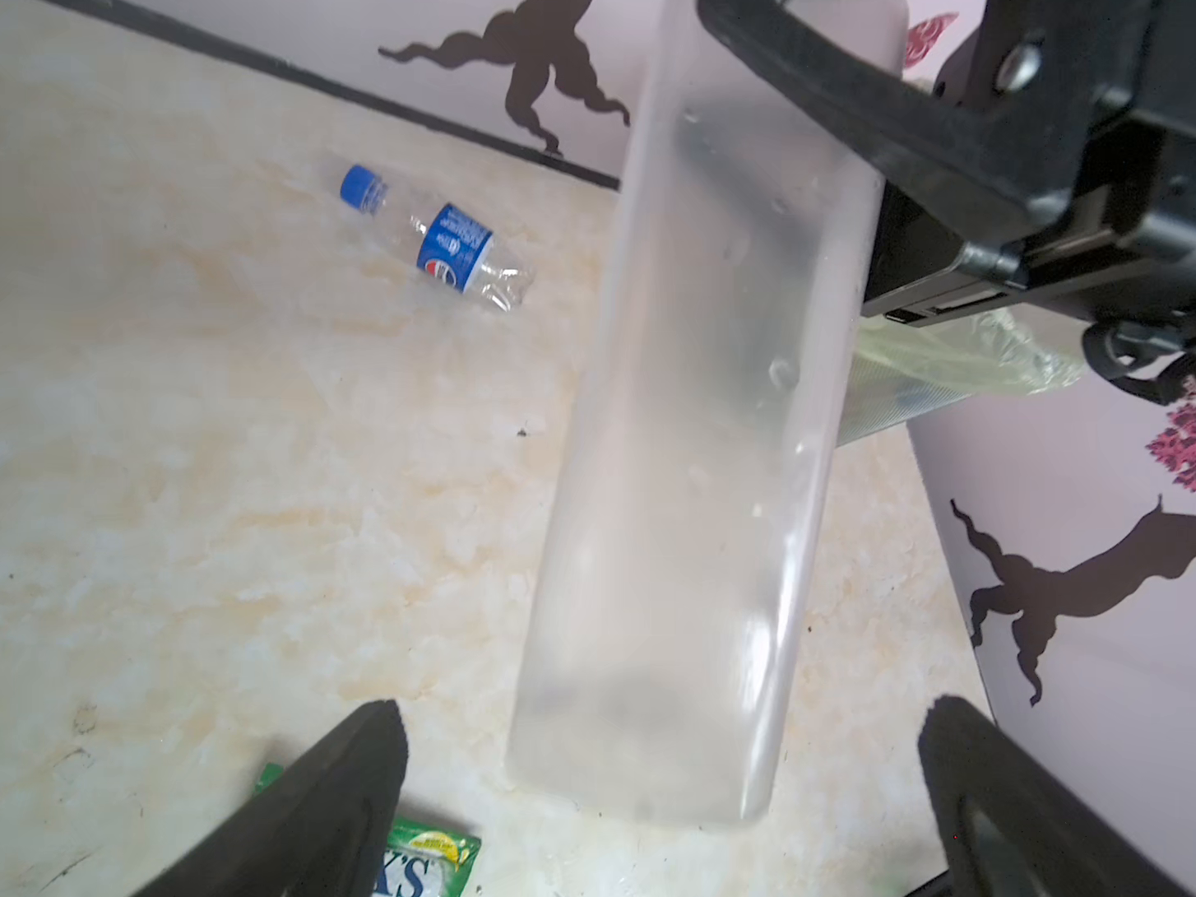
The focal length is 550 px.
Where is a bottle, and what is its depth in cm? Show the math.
Location: (433, 235)
Edges: (417, 267), (452, 203)
Apparent size = sqrt((452 - 417)**2 + (267 - 203)**2) = 73 px
Actual size ~ 5.6 cm
Depth = focal length * actual size / apparent size = 550 * 5.6 / 73 = 42.2 cm
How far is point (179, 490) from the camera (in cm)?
34.2
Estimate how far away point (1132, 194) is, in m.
0.106
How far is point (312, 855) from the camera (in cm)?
7.4
